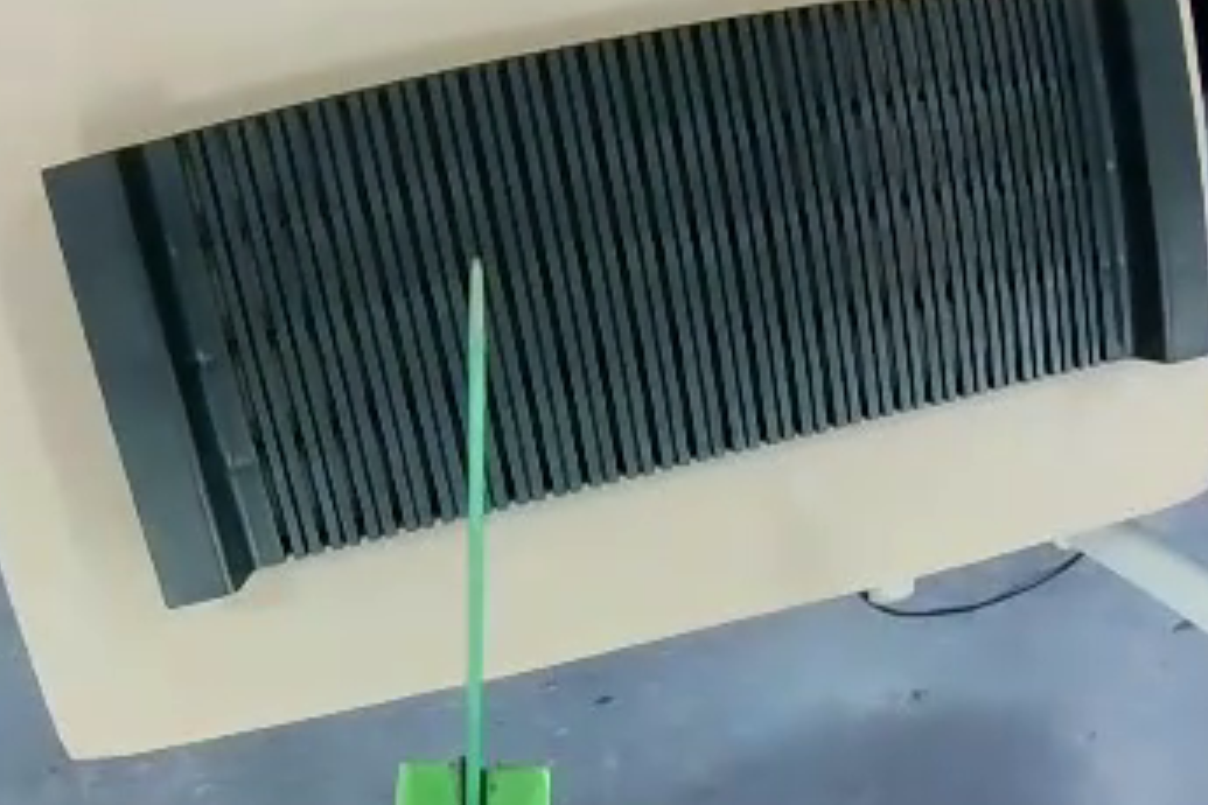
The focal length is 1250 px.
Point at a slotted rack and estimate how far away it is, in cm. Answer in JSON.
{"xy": [660, 278], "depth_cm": 50.0}
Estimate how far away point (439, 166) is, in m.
0.478
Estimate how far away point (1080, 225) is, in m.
0.509
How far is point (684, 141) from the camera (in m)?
0.484
